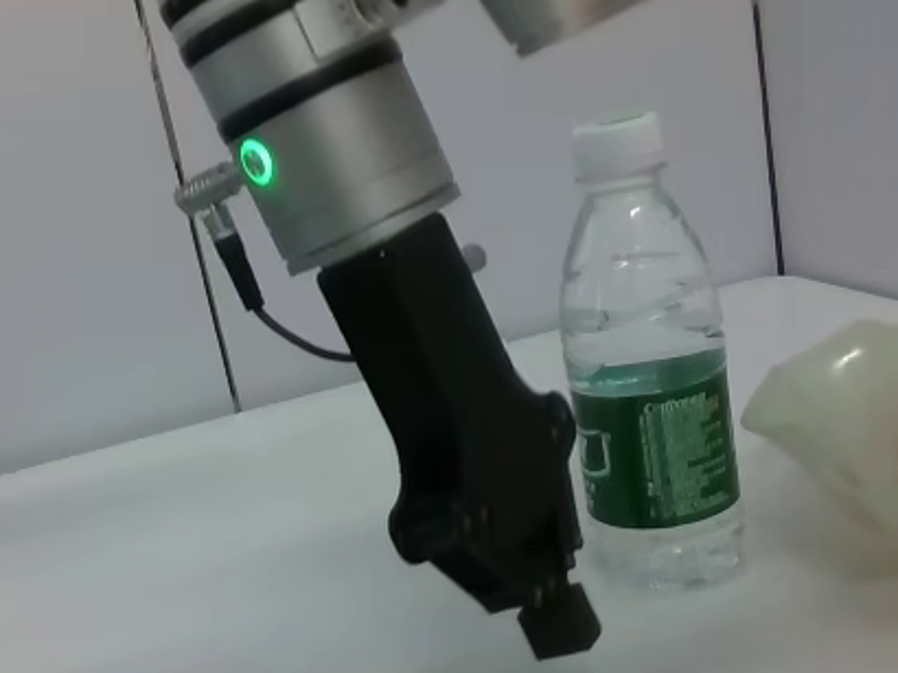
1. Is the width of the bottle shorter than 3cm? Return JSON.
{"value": false}
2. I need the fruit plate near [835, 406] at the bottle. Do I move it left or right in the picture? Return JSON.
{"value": "left"}
